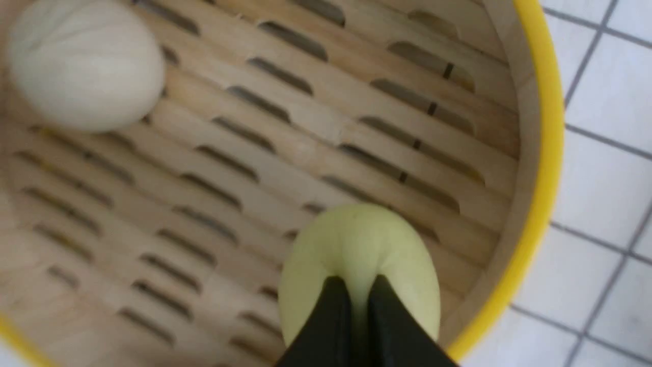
the spot at (573, 69) distance from lens: 22.4 centimeters.
the spot at (99, 28) camera range: 20.2 centimeters.
depth to the spot at (343, 348): 8.4 centimeters.
the spot at (578, 255) depth estimate: 22.8 centimeters.
